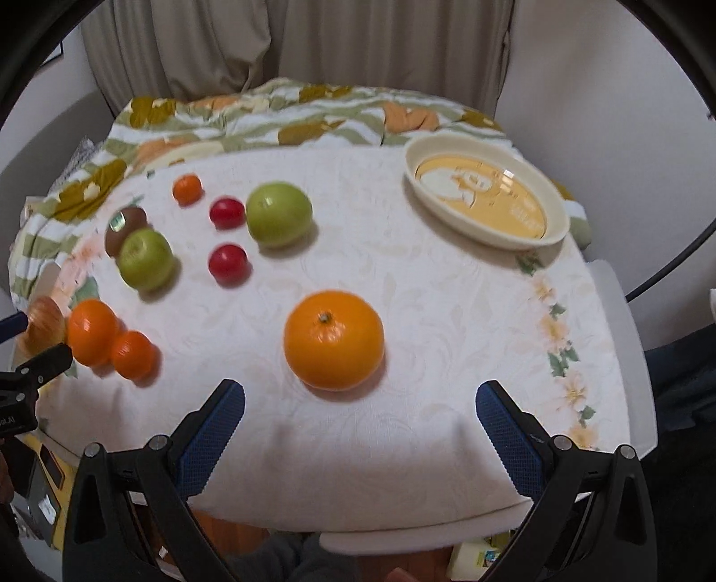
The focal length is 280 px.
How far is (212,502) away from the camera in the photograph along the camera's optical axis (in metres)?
0.121

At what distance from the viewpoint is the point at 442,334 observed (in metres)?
0.190

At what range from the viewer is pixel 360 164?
296 mm

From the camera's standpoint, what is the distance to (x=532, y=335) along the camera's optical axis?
0.192 metres

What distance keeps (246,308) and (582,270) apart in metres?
0.325

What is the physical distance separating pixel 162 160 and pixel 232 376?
2.610 ft

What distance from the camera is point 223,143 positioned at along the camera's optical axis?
0.612 metres

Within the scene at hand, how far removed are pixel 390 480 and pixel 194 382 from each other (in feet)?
0.475

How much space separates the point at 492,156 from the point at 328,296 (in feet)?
1.028

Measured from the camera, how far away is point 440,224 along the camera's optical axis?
248mm

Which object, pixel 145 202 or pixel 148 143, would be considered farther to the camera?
pixel 148 143

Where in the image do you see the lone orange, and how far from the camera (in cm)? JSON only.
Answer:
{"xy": [334, 338], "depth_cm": 13.7}

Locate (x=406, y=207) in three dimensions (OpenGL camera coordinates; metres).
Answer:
(0.047, 0.097, -0.258)

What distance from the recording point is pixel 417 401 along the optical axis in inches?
6.51

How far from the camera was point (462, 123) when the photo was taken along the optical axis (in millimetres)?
790

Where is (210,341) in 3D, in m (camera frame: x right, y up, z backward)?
(-0.108, -0.026, -0.179)

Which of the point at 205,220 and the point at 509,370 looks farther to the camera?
the point at 205,220

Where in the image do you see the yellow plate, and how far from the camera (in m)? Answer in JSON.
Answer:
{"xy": [555, 233], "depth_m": 0.217}

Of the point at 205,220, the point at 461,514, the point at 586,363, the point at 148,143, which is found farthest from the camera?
the point at 148,143
